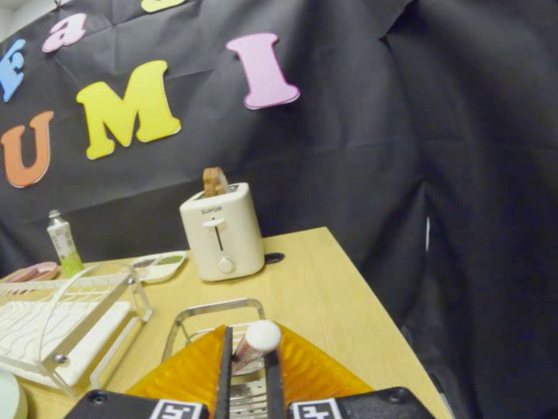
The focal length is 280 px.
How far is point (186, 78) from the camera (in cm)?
73.8
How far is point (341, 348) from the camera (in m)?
0.234
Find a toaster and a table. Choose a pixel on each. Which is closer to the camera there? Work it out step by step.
Toaster: pixel (221, 232), depth ~ 45.9 cm
Table: pixel (329, 306), depth ~ 32.6 cm
Depths: 32.6 < 45.9
Answer: table
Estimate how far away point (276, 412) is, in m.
0.066
